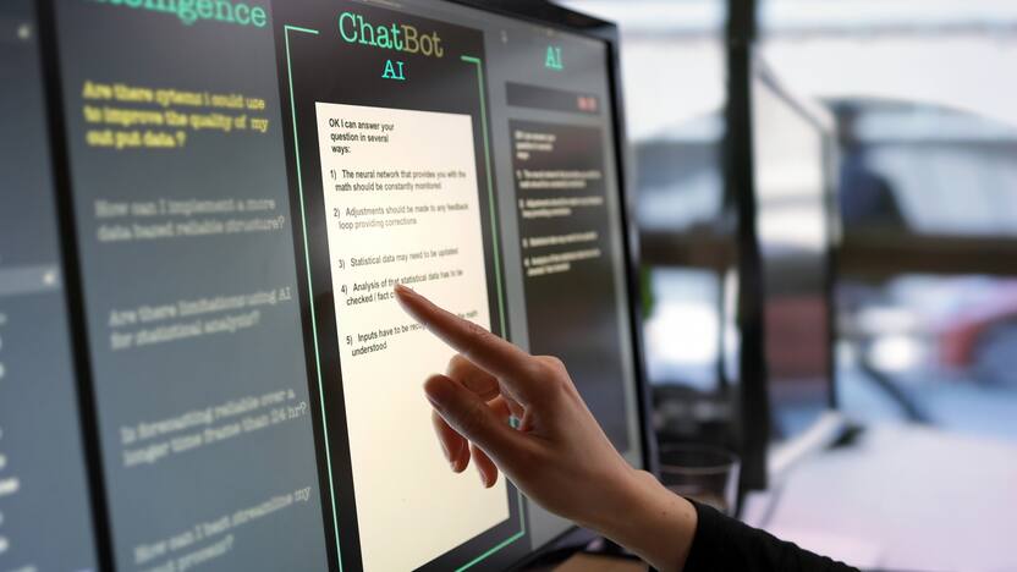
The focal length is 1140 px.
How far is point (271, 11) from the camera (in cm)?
43.2
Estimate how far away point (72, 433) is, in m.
0.370
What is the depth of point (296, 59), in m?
0.439
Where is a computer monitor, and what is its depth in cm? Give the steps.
Location: (795, 263)
Opposite edges: (762, 61), (802, 454)
Apparent span = sqrt((802 - 762)^2 + (454 - 61)^2) = 395 px
True span ≈ 36.0 cm
Depth = focal length * true span / apparent span = 1140 * 36.0 / 395 = 103.9 cm
